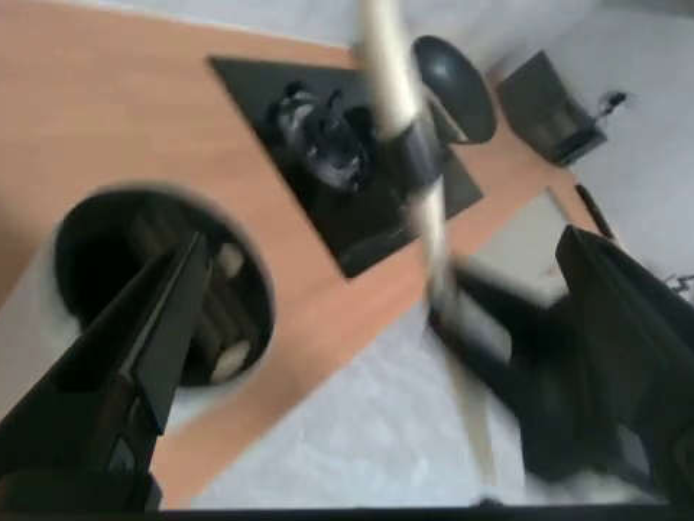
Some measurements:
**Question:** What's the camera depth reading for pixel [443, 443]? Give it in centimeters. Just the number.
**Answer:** 192.7

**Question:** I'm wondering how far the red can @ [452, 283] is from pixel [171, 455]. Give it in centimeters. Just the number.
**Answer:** Not found

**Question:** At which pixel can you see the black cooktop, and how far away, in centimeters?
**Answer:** [252, 80], 72.1 cm

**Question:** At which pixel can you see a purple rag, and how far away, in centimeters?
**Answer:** Not found

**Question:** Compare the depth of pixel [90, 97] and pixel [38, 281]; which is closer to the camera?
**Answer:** pixel [38, 281]

